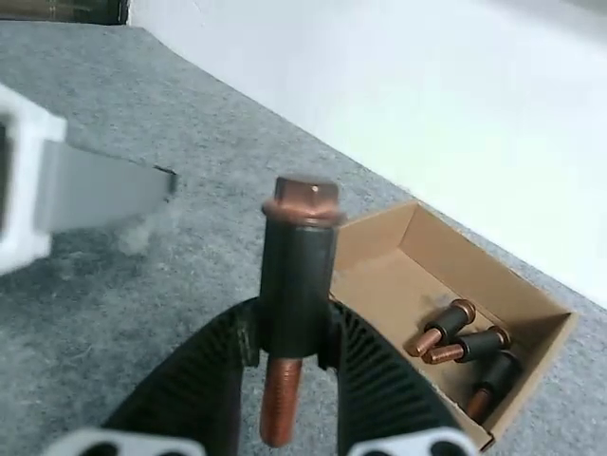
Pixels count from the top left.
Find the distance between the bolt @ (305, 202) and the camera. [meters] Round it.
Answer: 0.11 m.
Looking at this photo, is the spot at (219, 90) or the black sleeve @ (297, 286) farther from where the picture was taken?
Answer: The spot at (219, 90).
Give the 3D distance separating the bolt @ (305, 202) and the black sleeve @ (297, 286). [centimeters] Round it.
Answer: 2 cm.
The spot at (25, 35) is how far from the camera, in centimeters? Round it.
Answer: 54 cm.
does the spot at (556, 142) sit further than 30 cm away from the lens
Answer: Yes.
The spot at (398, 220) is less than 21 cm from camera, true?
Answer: No.
